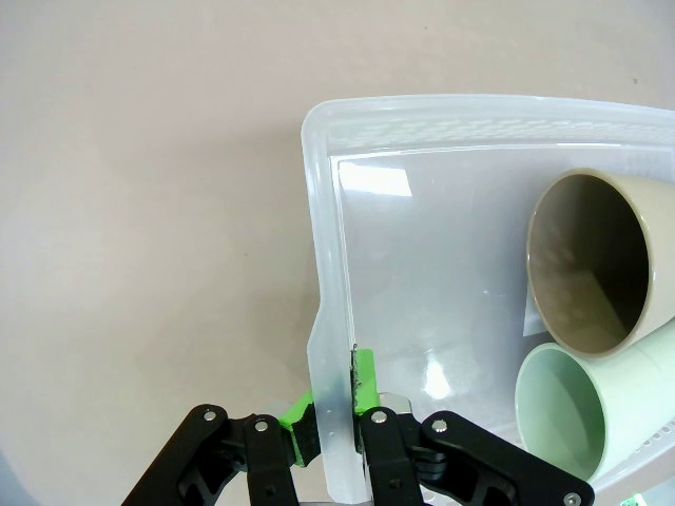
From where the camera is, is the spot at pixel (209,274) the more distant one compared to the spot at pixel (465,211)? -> yes
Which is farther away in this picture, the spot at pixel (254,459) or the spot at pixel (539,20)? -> the spot at pixel (539,20)
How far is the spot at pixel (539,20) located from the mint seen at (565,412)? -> 23.3 centimeters
